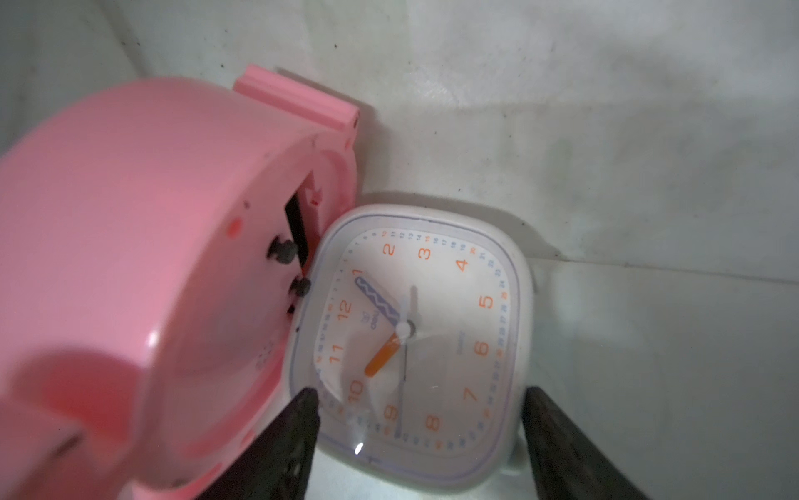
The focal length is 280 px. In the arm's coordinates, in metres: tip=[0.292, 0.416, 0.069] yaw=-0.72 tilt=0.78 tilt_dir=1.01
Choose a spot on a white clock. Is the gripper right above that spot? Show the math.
White clock: at (414, 338)
Where the gripper would land: (416, 397)
Gap right in the image ≈ -0.001 m
Gap up in the image ≈ 0.019 m
Image right, in the arm's axes = (cos(yaw), sin(yaw)) = (cos(-0.72), sin(-0.72)) = (0.752, -0.659)
Image up, in the arm's axes = (-sin(yaw), cos(yaw)) = (0.659, 0.752)
Move = gap right × image right + gap up × image up = -0.001 × (0.752, -0.659) + 0.019 × (0.659, 0.752) = (0.012, 0.015) m
Goal = tip + move = (0.292, 0.416) + (0.012, 0.015) = (0.304, 0.431) m
Length of the move = √(0.012² + 0.015²) = 0.019 m
Lined up (within 0.02 m)? 0.019 < 0.02, so yes
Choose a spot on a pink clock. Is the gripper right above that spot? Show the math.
Pink clock: at (129, 260)
Where the gripper would land: (416, 397)
Gap right in the image ≈ -0.048 m
Gap up in the image ≈ 0.034 m
Image right, in the arm's axes = (cos(yaw), sin(yaw)) = (cos(-0.72), sin(-0.72)) = (0.752, -0.659)
Image up, in the arm's axes = (-sin(yaw), cos(yaw)) = (0.659, 0.752)
Move = gap right × image right + gap up × image up = -0.048 × (0.752, -0.659) + 0.034 × (0.659, 0.752) = (-0.014, 0.057) m
Goal = tip + move = (0.292, 0.416) + (-0.014, 0.057) = (0.278, 0.473) m
Length of the move = √((-0.014)² + 0.057²) = 0.059 m
Lined up (within 0.02 m)? 0.059 ≥ 0.02, so no
